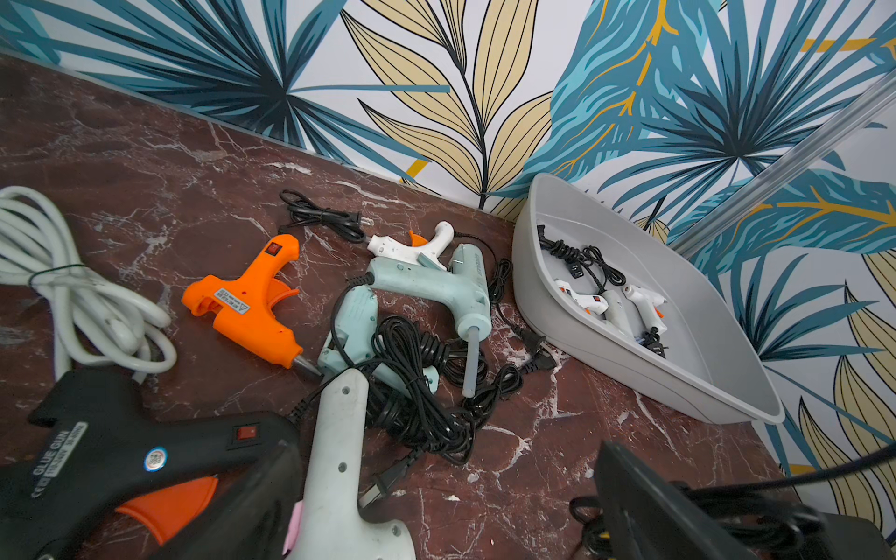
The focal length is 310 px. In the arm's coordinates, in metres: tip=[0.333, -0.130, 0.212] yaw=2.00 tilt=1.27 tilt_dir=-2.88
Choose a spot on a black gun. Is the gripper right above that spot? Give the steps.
Black gun: at (96, 456)
Spot straight below the gripper: (326, 528)
Error right in the image ≈ -0.130 m
Error up in the image ≈ 0.023 m
Image right, in the arm's axes = (cos(yaw), sin(yaw)) = (cos(2.00), sin(2.00)) = (-0.416, 0.909)
Image up, in the arm's axes = (-sin(yaw), cos(yaw)) = (-0.909, -0.416)
Move = error right * image right + error up * image up = -0.130 * (-0.416, 0.909) + 0.023 * (-0.909, -0.416) = (0.033, -0.128) m
Goal = tip + move = (0.333, -0.130) + (0.033, -0.128) = (0.366, -0.258) m
Distance to move = sqrt(0.033^2 + (-0.128)^2) = 0.132 m
Lined up (within 0.02 m)? 0.132 >= 0.02, so no
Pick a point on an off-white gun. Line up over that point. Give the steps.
Off-white gun: at (339, 461)
Spot straight below the gripper: (326, 528)
Error right in the image ≈ -0.001 m
Error up in the image ≈ 0.036 m
Image right, in the arm's axes = (cos(yaw), sin(yaw)) = (cos(2.00), sin(2.00)) = (-0.416, 0.909)
Image up, in the arm's axes = (-sin(yaw), cos(yaw)) = (-0.909, -0.416)
Move = error right * image right + error up * image up = -0.001 * (-0.416, 0.909) + 0.036 * (-0.909, -0.416) = (-0.032, -0.016) m
Goal = tip + move = (0.333, -0.130) + (-0.032, -0.016) = (0.301, -0.146) m
Distance to move = sqrt((-0.032)^2 + (-0.016)^2) = 0.036 m
Already lined up (within 0.02 m)? 0.036 >= 0.02, so no
